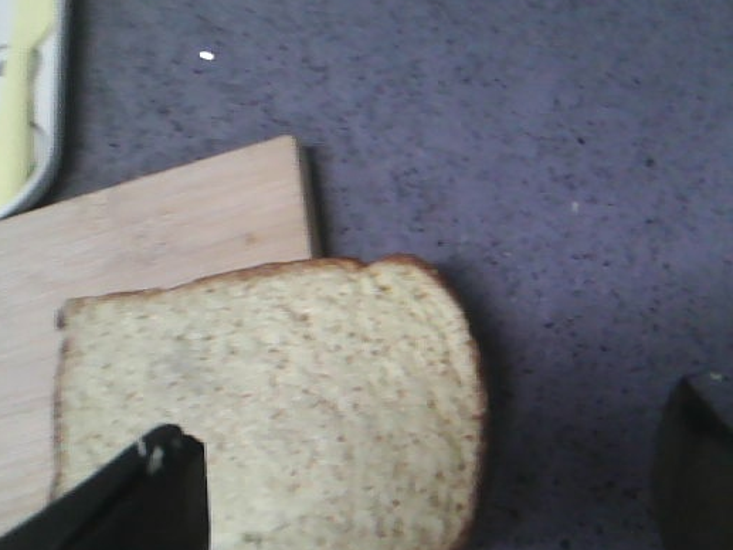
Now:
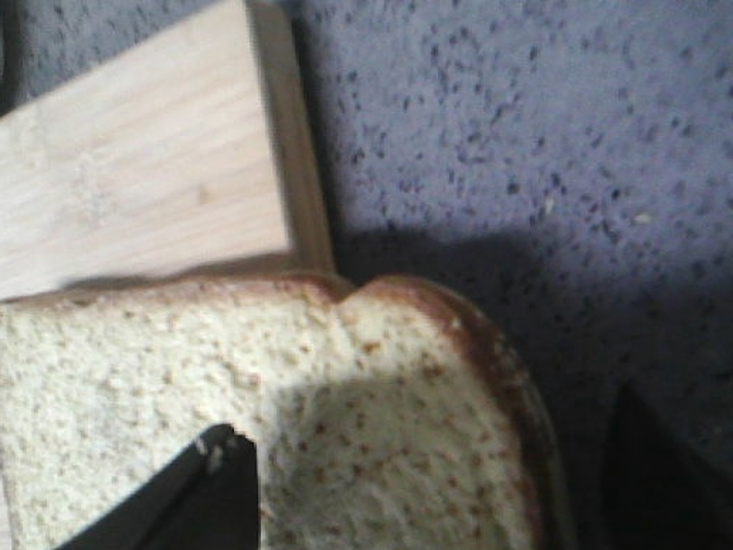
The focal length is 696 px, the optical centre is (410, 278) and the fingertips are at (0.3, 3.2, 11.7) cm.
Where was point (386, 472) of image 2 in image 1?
[392, 351]
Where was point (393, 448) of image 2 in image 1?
[397, 338]
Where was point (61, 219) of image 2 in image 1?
[117, 261]
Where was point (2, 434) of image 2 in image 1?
[63, 391]
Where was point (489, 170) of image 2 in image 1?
[426, 235]
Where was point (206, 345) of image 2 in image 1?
[273, 299]
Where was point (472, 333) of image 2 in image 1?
[441, 278]
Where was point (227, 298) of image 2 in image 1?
[293, 271]
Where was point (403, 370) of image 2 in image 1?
[404, 297]
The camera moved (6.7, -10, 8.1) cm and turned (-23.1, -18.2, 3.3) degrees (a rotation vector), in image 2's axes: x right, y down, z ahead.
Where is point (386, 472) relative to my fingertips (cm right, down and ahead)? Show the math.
Same point in image 1: (392, 351)
Lens distortion: small
Corrected for the turn = (392, 351) rotated by (23.1, 18.2, -3.3) degrees = (622, 52)
Disparity in y = 52 - 472 = -420 px
Pixels from centre = 52 - 278 = -226 px
Depth = (focal length * move down - pixels from centre * move ahead) / disparity = (696 * (-10) - (-226) * 8.1) / (-420) = (-6960 - (-1830.6)) / (-420) = -5129.4 / (-420) = 12.2 cm
Right of the camera = (x - centre x) * depth / focal length = (386 - 410) * 12.2 / 696 = -0.4 cm
Down from the camera = (y - centre y) * depth / focal length = (472 - 278) * 12.2 / 696 = 3.4 cm
From the fingertips = (right, down, depth) - fingertips = (-0.4, 3.4, 12.2) - (0.3, 3.2, 11.7) = (-0.7, 0.2, 0.5) cm
Is that point where the fingertips would close? yes
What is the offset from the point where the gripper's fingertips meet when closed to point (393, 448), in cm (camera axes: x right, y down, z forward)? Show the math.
Same point in image 1: (397, 338)
Lens distortion: small
Corrected for the turn = (397, 338) rotated by (23.1, 18.2, -3.3) degrees = (628, 37)
Disparity in y = 37 - 448 = -411 px
Pixels from centre = 37 - 278 = -241 px
Depth = (focal length * move down - pixels from centre * move ahead) / disparity = (696 * (-10) - (-241) * 8.1) / (-411) = (-6960 - (-1952.1)) / (-411) = -5007.9 / (-411) = 12.2 cm
Right of the camera = (x - centre x) * depth / focal length = (393 - 410) * 12.2 / 696 = -0.3 cm
Down from the camera = (y - centre y) * depth / focal length = (448 - 278) * 12.2 / 696 = 3.0 cm
From the fingertips = (right, down, depth) - fingertips = (-0.3, 3.0, 12.2) - (0.3, 3.2, 11.7) = (-0.6, -0.2, 0.5) cm
Is that point where the fingertips would close? maybe
